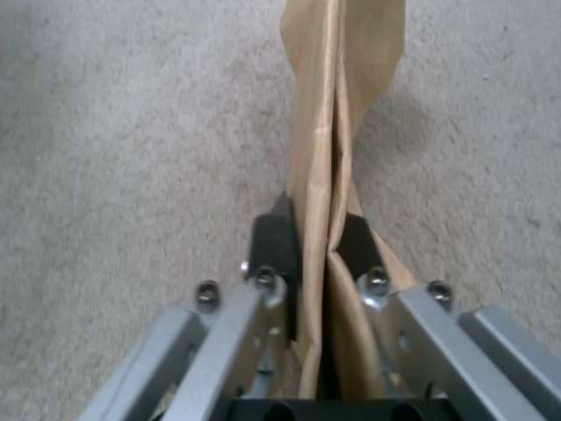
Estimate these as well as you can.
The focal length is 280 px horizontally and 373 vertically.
### Which one is more in the foreground, the spot at pixel 506,109 or the spot at pixel 443,368?
The spot at pixel 443,368

### what is distance of the spot at pixel 424,17 to the camera
About 0.22 m

### Does the spot at pixel 485,53 sit beyond the 0.4 m mark from the camera? Write 1 for yes and 0 for no.
0

### Tell me the distance from the camera to the spot at pixel 390,115.
About 0.19 m

### Guess how far the spot at pixel 505,24 is from the lens.
About 0.22 m

### From the camera, how far is the spot at pixel 433,26?
About 0.22 m

### Compute the norm of the vector from the spot at pixel 390,115 to the spot at pixel 443,368.
About 0.15 m

